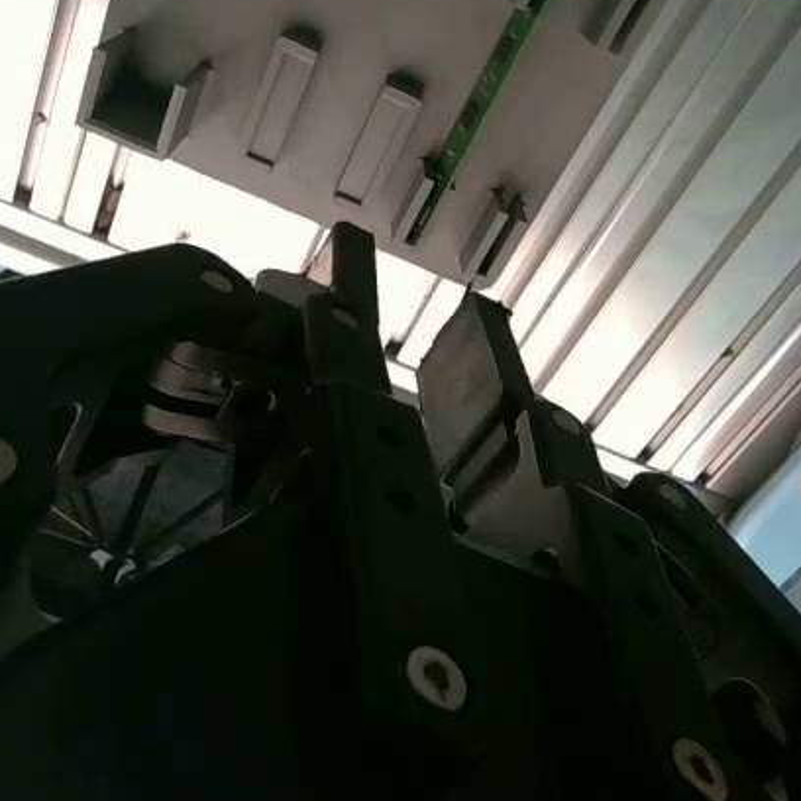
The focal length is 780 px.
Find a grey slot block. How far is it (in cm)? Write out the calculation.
Position in the image: (381, 142)
Endpoints: (351, 201), (406, 90)
Size in pixels = √((406 - 351)² + (201 - 90)²) = 124 px
True size ≈ 5.4 cm
Depth = focal length × true size / size in pixels = 780 × 5.4 / 124 = 34.0 cm
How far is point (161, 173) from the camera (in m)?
0.366
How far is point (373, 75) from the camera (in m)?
0.332
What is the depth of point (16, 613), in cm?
6.9
